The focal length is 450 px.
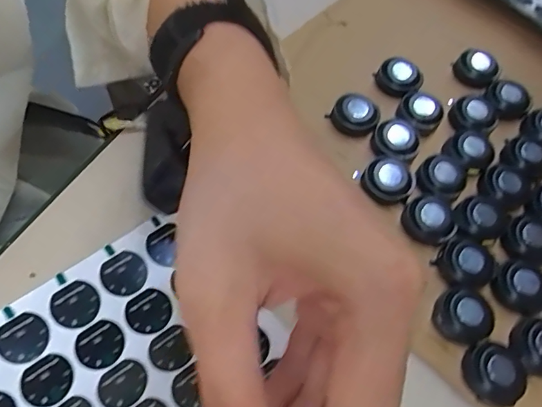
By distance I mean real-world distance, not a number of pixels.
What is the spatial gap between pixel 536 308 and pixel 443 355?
0.061 m

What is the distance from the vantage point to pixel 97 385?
21.8cm

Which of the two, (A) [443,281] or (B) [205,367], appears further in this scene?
(A) [443,281]

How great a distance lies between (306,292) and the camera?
126 millimetres

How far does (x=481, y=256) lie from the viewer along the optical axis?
0.838 feet

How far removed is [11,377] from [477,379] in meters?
0.231

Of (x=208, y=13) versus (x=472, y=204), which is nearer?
(x=208, y=13)

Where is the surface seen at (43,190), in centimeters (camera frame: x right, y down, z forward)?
(-16.4, -0.9, 32.2)

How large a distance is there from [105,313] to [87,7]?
0.170m

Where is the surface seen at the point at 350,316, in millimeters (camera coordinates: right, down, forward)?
(21, 29, 116)

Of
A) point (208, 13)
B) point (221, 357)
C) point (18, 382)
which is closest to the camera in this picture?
point (221, 357)

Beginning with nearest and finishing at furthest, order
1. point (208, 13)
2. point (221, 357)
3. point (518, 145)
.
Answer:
point (221, 357)
point (208, 13)
point (518, 145)

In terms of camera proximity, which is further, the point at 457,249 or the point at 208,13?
the point at 457,249

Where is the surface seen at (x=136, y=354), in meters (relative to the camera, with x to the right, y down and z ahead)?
(-0.068, 0.077, 0.227)

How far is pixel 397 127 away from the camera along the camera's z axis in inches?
11.52

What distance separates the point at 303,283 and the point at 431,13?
14.74 inches

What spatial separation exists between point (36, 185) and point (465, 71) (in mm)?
318

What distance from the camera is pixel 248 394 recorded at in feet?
0.416

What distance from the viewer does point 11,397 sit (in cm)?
21.5

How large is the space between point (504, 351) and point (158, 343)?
0.587 ft

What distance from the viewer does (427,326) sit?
24.3 centimetres

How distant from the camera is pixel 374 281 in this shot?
0.116 metres

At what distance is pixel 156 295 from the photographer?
0.241 metres
